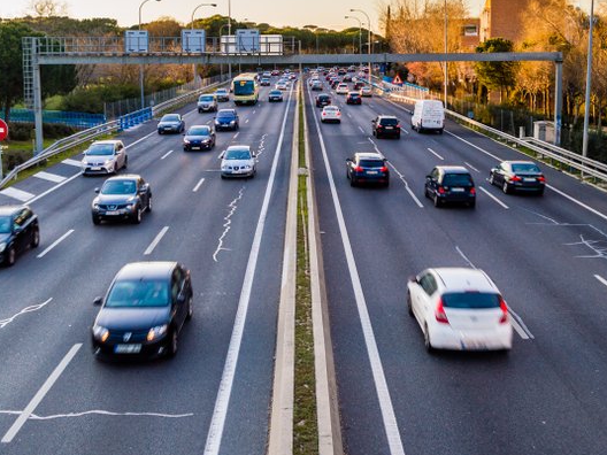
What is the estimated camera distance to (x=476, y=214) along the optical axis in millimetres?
27060

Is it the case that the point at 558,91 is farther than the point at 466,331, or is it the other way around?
the point at 558,91

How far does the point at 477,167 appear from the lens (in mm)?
38209

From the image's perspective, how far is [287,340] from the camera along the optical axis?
13.8 meters

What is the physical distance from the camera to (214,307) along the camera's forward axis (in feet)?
56.0

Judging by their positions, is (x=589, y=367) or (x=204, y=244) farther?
(x=204, y=244)

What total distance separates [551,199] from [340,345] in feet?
59.4

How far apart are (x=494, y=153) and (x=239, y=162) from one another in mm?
16540

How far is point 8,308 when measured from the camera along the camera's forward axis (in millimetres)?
17133

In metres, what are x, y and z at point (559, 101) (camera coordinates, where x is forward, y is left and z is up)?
(43.23, -14.73, 7.26)

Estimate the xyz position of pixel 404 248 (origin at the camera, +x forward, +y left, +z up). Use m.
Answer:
(22.04, -2.93, -0.61)

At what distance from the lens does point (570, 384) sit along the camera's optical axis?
503 inches

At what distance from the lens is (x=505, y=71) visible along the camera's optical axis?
70.0 meters

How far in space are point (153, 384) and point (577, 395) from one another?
699 cm

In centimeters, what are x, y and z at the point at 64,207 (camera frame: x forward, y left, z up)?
(2916, 924, 79)

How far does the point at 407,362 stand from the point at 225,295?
18.3ft

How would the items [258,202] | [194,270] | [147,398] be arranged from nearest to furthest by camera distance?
[147,398] < [194,270] < [258,202]

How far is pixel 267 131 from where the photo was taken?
5344cm

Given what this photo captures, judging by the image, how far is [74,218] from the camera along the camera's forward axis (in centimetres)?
2701

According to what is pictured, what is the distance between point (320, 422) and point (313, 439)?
313 millimetres

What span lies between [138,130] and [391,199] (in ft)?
102

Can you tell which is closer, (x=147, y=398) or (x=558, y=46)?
(x=147, y=398)

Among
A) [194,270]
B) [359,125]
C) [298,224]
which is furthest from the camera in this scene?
[359,125]
